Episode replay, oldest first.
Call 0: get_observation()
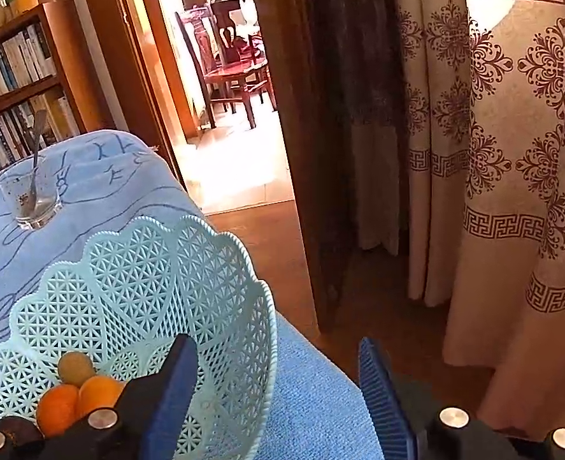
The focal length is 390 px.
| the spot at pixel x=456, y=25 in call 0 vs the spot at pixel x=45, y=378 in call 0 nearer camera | spot at pixel x=45, y=378 in call 0 |
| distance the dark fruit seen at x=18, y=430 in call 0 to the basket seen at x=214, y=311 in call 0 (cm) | 14.1 |
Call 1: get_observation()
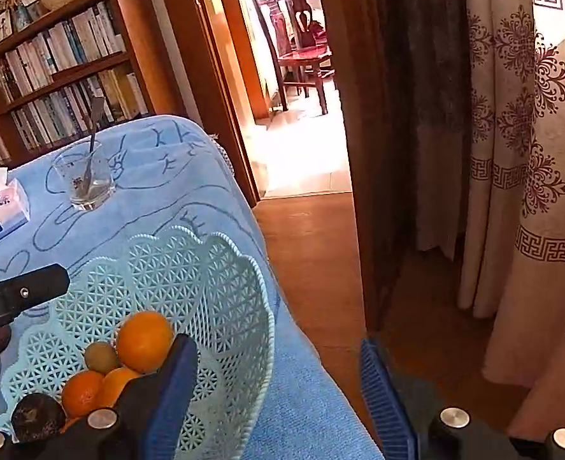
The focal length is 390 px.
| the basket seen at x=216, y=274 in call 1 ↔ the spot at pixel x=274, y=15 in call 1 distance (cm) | 285.2 |
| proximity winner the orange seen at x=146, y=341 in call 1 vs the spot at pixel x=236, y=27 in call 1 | orange seen at x=146, y=341 in call 1 |
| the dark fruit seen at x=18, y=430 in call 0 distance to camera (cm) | 16.4 |
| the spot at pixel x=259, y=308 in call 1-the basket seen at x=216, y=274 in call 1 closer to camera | spot at pixel x=259, y=308 in call 1 |
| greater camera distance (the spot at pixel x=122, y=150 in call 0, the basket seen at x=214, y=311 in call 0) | spot at pixel x=122, y=150 in call 0 |
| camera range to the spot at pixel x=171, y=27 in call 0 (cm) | 226.5 |
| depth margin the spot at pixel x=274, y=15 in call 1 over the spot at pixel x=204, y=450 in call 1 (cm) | 240.6 |
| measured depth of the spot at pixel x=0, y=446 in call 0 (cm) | 5.9 |
